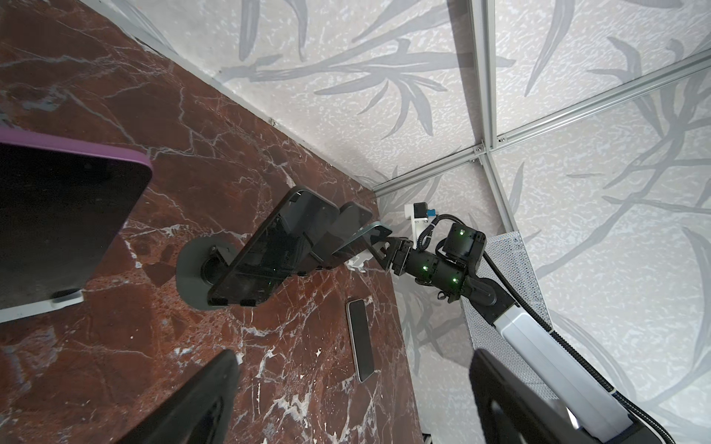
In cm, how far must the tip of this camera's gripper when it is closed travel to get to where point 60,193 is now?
15.7

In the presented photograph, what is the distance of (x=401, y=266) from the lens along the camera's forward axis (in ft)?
1.616

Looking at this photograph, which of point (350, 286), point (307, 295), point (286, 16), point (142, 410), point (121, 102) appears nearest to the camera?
point (142, 410)

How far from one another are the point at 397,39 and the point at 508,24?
0.194 metres

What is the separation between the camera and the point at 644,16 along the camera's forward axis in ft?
1.495

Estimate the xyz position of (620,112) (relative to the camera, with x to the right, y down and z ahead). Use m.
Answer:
(0.679, -0.261, 0.635)

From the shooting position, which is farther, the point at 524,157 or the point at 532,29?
the point at 524,157

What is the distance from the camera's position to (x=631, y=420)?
0.320 metres

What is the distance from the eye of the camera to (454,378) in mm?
725

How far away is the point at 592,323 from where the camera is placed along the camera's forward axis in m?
0.601

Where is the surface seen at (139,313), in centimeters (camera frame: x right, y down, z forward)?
(-20.3, 8.1, 23.4)

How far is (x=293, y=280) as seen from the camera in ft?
1.375

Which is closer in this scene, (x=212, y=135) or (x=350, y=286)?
(x=212, y=135)

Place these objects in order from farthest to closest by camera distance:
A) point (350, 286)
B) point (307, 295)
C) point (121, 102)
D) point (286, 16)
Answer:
1. point (350, 286)
2. point (307, 295)
3. point (286, 16)
4. point (121, 102)

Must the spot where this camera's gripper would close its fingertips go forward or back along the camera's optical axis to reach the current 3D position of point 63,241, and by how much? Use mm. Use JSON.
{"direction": "forward", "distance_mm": 51}

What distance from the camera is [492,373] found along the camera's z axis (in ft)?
0.259

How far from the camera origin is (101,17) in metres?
0.275

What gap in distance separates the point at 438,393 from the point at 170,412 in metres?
0.855

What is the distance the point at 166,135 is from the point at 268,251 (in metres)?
0.195

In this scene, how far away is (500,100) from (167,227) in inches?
27.82

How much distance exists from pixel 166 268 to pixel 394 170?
694mm

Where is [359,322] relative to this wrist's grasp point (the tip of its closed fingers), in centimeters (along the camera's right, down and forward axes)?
(1.3, 15.7, 45.7)

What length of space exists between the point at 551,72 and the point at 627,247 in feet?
1.400

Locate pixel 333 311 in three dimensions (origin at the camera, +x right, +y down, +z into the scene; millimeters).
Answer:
(-41, 166, 491)

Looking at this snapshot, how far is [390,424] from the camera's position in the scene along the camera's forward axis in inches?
21.89

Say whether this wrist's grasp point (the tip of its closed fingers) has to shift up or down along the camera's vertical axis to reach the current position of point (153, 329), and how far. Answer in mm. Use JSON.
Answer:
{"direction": "down", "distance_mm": 47}

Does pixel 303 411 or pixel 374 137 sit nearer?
pixel 303 411
